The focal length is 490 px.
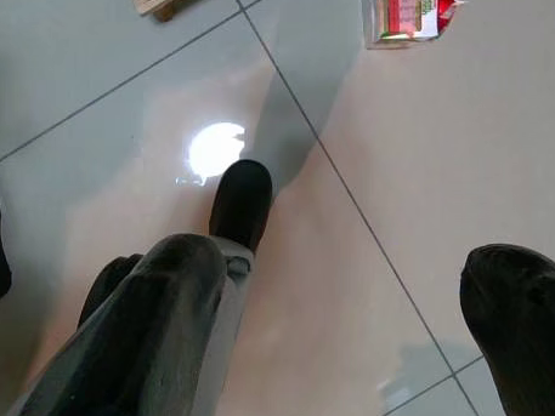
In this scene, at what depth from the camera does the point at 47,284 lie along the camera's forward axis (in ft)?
2.171

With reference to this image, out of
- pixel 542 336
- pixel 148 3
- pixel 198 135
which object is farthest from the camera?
pixel 198 135

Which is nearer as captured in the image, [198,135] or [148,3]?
[148,3]

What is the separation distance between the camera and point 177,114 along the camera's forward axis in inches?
24.98

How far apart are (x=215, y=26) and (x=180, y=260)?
58.0cm

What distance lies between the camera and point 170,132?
0.638m

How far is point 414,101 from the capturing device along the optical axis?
0.617 m

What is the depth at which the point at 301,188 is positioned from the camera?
653mm

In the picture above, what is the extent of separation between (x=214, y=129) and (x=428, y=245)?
32.4 centimetres

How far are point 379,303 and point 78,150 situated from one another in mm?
451

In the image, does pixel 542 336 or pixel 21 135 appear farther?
pixel 21 135

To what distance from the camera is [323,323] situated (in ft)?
2.208

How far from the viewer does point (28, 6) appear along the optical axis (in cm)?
60.5

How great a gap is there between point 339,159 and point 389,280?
0.179m

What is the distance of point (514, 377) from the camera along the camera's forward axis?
0.079m

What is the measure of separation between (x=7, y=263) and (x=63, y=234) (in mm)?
85

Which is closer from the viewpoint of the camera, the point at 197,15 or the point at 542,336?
the point at 542,336

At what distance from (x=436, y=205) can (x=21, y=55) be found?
562 millimetres

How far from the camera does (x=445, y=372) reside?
0.671 metres

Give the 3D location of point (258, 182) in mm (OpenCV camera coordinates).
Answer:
(-24, -32, 633)

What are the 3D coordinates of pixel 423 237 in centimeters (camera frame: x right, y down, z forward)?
(19.6, 4.0, 64.2)

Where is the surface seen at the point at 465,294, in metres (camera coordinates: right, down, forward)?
(0.039, 0.018, 0.098)

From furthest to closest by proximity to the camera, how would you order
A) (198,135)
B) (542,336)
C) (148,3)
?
(198,135), (148,3), (542,336)
